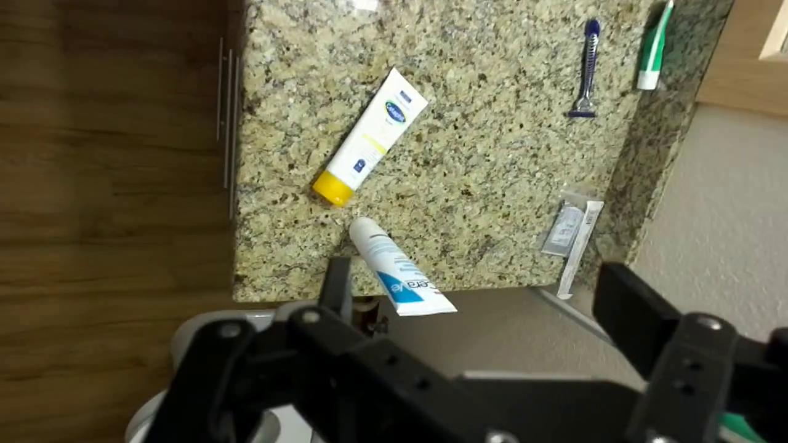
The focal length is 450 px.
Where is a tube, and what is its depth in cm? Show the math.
Pixel: (398, 103)
Edge pixels: (330, 202), (411, 84)
Apparent size = √((411 - 330)² + (202 - 84)²) = 143 px
Physical size ≈ 16.4 cm
Distance from the camera = focal length × physical size / apparent size = 450 × 16.4 / 143 = 51.6 cm
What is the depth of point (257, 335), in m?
0.110
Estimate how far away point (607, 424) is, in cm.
8.3
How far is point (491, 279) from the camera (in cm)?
70.8
